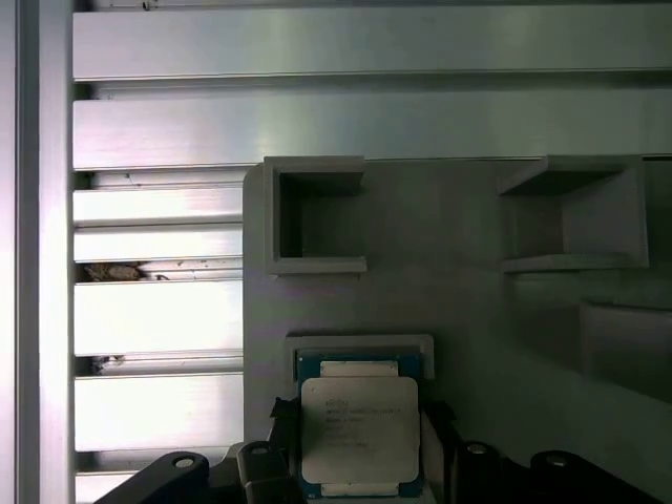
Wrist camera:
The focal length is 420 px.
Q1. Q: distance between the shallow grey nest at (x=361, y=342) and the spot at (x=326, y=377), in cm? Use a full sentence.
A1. As the crow flies, the shallow grey nest at (x=361, y=342) to the spot at (x=326, y=377) is 2.1 cm.

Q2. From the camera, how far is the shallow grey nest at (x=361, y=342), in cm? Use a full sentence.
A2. Along the camera's viewing axis, the shallow grey nest at (x=361, y=342) is 15.9 cm out.

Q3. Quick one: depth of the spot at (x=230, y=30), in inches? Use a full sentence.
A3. The z-distance from the camera to the spot at (x=230, y=30) is 7.1 in.

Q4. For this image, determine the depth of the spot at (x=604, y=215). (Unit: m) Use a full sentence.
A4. The spot at (x=604, y=215) is at a depth of 0.149 m.

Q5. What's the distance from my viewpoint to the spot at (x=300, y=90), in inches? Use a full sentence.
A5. Relative to the camera, the spot at (x=300, y=90) sits at a depth of 7.2 in.

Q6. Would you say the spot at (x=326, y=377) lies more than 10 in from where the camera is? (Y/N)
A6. N

